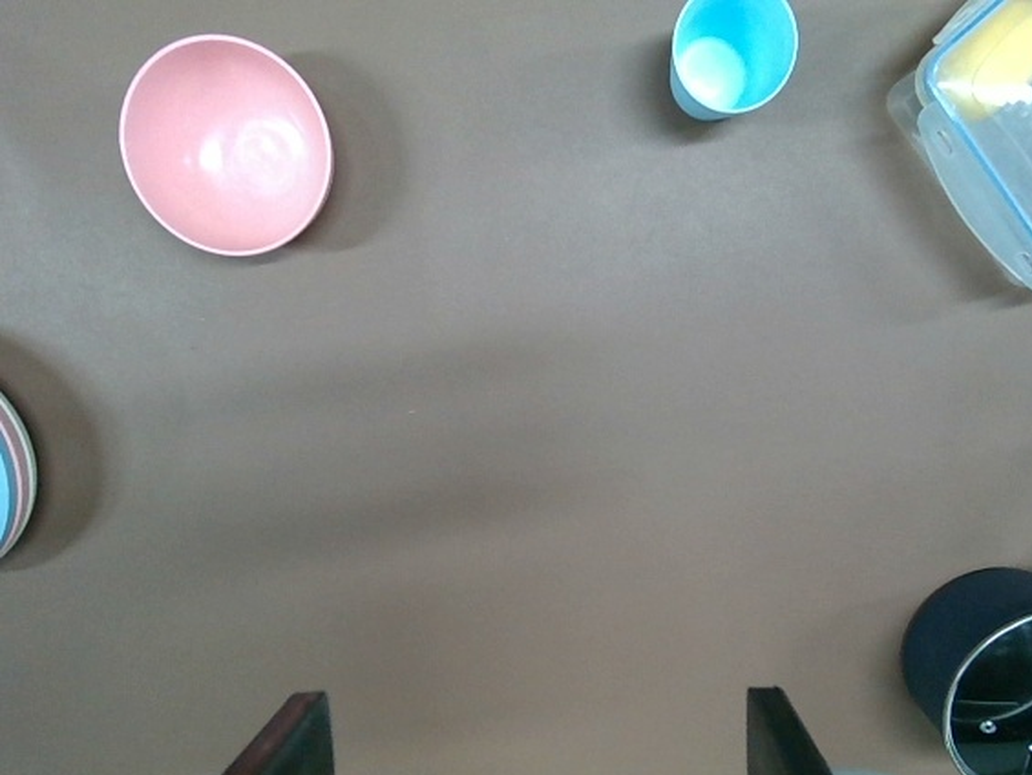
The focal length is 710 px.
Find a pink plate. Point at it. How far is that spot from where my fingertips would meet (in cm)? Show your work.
Where the fingertips would meet: pixel (542, 699), depth ~ 16.4 cm
Pink plate: pixel (225, 132), depth ~ 49.1 cm
Ahead = object depth - fingertip depth = 49.1 - 16.4 = 32.7 cm
Right of the fingertips ~ -24.4 cm
Down from the fingertips ~ -27.6 cm
Total distance = sqrt(ahead**2 + right**2 + down**2) = sqrt(32.7**2 + (-24.4)**2 + (-27.6)**2) = 49.3 cm
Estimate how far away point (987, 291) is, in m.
0.551
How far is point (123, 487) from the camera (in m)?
0.567
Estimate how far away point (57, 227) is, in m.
0.518
